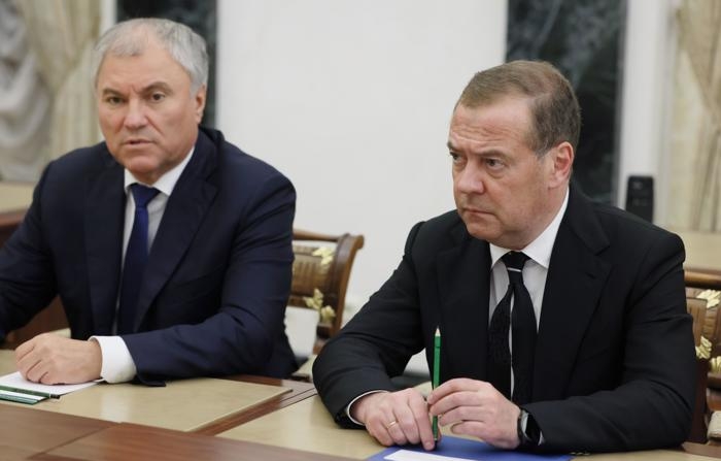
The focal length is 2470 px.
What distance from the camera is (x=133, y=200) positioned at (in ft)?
22.0

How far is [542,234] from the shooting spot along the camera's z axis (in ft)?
17.7

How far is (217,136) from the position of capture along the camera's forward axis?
6973mm

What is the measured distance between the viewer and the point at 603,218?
5.48m

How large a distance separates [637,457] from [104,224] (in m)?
2.40

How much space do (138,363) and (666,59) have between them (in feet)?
16.7

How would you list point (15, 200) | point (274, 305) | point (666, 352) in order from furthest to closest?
point (15, 200) → point (274, 305) → point (666, 352)

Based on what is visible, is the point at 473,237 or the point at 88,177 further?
the point at 88,177

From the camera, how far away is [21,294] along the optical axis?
6.79m

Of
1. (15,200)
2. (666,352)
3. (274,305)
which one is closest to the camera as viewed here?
(666,352)

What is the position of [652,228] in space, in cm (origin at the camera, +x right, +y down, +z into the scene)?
(64, 0, 538)

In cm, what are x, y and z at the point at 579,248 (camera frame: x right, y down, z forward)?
(48, 4, 537)

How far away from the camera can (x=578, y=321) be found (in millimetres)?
5295

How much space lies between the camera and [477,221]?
519cm

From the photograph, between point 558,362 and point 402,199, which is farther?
point 402,199

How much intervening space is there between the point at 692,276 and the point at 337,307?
1.53 metres

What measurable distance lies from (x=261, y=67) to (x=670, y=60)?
241cm

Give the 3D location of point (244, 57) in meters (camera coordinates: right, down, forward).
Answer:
(-0.56, -0.84, 11.91)

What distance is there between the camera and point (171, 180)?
6670 millimetres

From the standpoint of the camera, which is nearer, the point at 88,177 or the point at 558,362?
the point at 558,362

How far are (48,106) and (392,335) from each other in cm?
771

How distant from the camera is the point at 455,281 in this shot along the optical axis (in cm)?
558

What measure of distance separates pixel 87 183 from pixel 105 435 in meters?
2.36
